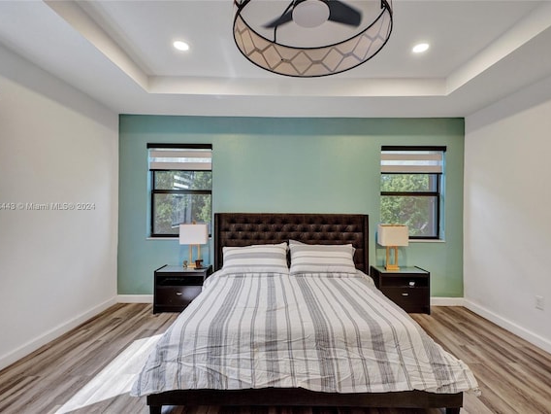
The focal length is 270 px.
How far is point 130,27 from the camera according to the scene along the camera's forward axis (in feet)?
7.39

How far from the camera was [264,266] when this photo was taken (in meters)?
3.05

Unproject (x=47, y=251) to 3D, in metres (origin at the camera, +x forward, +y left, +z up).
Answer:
(2.67, 2.24, -0.43)

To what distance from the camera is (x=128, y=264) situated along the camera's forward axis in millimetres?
3749

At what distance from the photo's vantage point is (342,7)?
4.36 ft

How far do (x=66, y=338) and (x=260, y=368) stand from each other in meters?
2.32

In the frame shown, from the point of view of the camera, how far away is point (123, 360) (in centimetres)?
234

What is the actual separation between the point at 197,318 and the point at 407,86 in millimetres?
3182

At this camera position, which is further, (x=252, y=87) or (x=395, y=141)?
(x=395, y=141)

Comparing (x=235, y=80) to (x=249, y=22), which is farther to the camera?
(x=235, y=80)

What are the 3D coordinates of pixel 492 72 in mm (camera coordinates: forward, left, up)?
(2450, -2035, 1258)

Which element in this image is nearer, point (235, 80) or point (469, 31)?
point (469, 31)

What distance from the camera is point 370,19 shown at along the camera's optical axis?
54.9 inches

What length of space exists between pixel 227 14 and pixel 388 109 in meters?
2.23

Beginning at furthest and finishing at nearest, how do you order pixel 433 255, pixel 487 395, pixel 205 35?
pixel 433 255 → pixel 205 35 → pixel 487 395

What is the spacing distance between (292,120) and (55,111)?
265 cm

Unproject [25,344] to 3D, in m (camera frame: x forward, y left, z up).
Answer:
(2.40, 2.20, -1.21)

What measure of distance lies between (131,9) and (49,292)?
2.67 meters

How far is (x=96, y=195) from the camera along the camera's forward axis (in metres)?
3.35

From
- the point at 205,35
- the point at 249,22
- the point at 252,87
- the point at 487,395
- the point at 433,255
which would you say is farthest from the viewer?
the point at 433,255

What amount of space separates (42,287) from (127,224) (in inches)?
50.6

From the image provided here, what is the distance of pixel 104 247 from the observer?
3507 millimetres

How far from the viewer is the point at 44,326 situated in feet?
8.56
